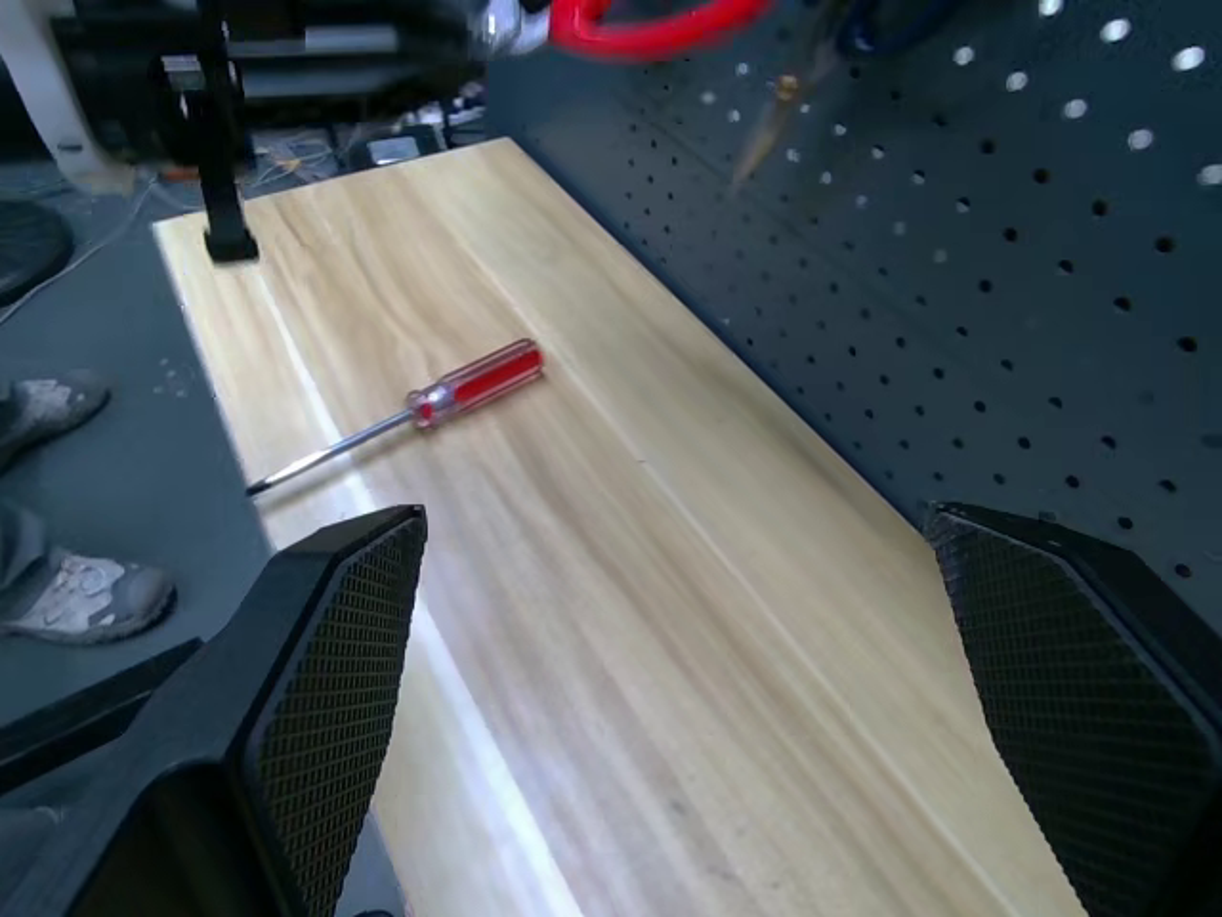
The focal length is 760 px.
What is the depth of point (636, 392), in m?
0.446
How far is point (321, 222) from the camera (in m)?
0.542
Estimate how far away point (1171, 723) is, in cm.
6.2
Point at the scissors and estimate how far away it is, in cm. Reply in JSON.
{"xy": [821, 39], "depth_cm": 31.5}
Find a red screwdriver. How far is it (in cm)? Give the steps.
Pixel: (516, 363)
Edges: (247, 494), (541, 352)
Size in the image = sqrt((541 - 247)**2 + (494 - 352)**2) = 326 px
Real size ~ 17.8 cm
Depth = focal length * real size / size in the image = 760 * 17.8 / 326 = 41.5 cm
